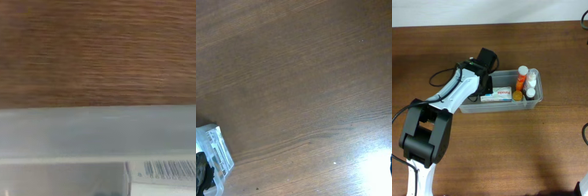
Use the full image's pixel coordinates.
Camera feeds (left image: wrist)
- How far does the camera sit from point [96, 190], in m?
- 0.121 m.
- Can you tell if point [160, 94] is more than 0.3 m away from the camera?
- No.
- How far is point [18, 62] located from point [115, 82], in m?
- 0.041 m.
